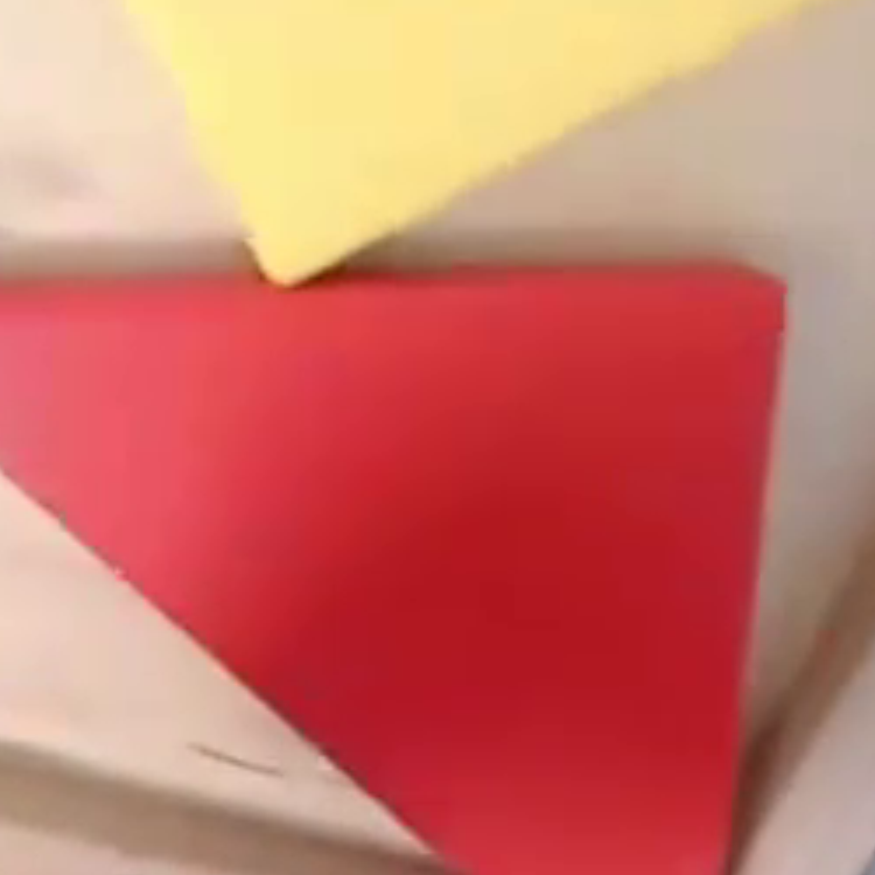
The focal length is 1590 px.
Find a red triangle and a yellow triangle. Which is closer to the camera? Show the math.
Red triangle: pixel (449, 509), depth ≈ 13.0 cm
Yellow triangle: pixel (379, 22), depth ≈ 11.0 cm
Comparison: 11.0 < 13.0
Closer to the camera: yellow triangle
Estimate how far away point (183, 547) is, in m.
0.13
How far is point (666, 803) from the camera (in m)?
0.14
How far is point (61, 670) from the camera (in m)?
0.14
